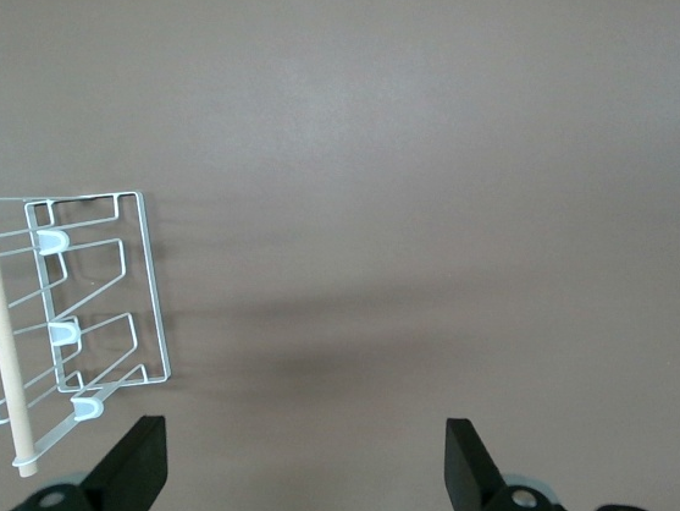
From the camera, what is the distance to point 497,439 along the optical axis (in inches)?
23.24

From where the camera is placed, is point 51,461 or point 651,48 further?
point 51,461

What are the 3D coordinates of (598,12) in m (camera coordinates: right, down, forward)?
(0.288, -0.269, 0.516)

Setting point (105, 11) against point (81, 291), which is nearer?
point (105, 11)

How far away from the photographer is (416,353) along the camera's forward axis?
573 millimetres

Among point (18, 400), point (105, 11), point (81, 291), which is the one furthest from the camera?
point (81, 291)

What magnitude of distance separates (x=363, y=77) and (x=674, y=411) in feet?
1.824

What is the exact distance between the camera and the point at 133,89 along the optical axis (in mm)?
525

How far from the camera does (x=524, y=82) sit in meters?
0.527

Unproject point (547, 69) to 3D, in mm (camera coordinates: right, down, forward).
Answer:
(233, -209, 525)

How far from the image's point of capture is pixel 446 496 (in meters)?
0.601

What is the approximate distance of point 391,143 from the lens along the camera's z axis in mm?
536

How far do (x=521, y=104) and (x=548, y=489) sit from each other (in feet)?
1.557

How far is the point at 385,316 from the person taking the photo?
1.857 feet

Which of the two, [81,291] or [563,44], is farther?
[81,291]

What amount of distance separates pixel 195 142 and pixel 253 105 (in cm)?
7.8

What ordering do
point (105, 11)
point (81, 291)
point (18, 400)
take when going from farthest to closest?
point (81, 291)
point (105, 11)
point (18, 400)

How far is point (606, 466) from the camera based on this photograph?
59.7cm

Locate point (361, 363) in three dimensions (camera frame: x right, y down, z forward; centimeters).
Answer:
(2.7, 13.0, 57.4)

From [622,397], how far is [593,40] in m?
0.425

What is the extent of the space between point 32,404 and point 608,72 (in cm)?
75.8

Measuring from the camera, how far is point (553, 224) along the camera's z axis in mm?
551

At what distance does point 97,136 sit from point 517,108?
0.478 m
